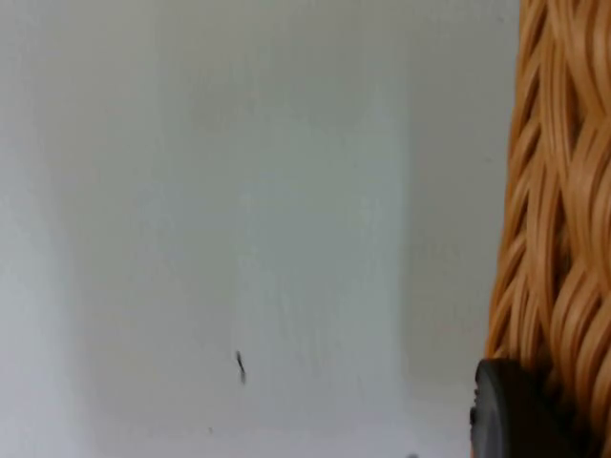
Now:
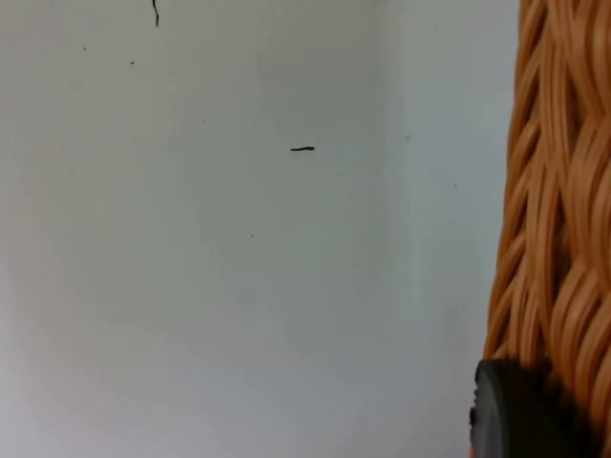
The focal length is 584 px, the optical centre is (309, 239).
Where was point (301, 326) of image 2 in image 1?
out of view
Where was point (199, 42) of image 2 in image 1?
[278, 378]
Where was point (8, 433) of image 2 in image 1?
out of view
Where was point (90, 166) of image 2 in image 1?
out of view
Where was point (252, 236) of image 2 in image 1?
out of view
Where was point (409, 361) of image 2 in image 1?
out of view
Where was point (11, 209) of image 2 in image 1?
out of view
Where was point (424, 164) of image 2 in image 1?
hidden
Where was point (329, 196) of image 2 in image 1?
out of view
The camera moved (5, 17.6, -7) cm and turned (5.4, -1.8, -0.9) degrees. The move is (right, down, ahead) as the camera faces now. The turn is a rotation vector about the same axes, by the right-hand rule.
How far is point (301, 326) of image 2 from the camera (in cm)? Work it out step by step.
Same point in image 1: out of view, so can't triangulate
Depth: about 35.1 cm
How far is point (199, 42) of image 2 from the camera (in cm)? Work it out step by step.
Same point in image 1: (278, 378)
Lens distortion: small
Without the rotation = (278, 378) rotated by (-5.4, 1.8, 0.9) degrees = (293, 437)
Parallax in y = 437 - 42 = 395 px
Pixels from centre = 437 - 239 = 198 px
Depth = (focal length * move down - pixels from centre * move ahead) / parallax = (584 * 17.6 - 198 * (-7)) / 395 = (10278.4 - (-1386)) / 395 = 11664.4 / 395 = 29.5 cm
